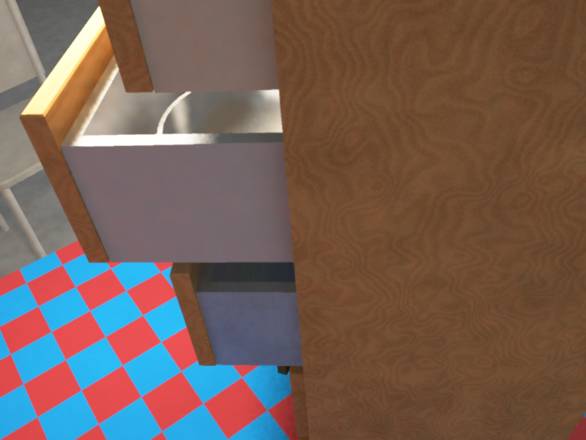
In the actual world, point column 262, row 20 is how far from point column 130, row 95?
A) 31.9 cm
B) 14.6 cm
-> B) 14.6 cm
What depth does the camera see point column 130, row 95 at?
A) 22.7 cm
B) 33.0 cm
-> B) 33.0 cm
Tell me if point column 501, row 111 is nearer to the camera than 50 cm.
A) No
B) Yes
-> B) Yes
Checking: how far is point column 224, row 182 from point column 501, row 111?
A) 25.0 cm
B) 13.2 cm
-> B) 13.2 cm
For this image, determine the depth of point column 262, row 20.
A) 21.3 cm
B) 12.3 cm
-> A) 21.3 cm
what's the gap in depth from point column 104, row 204 to point column 335, row 436
A) 3.4 cm
B) 7.2 cm
C) 15.2 cm
D) 32.1 cm
-> C) 15.2 cm
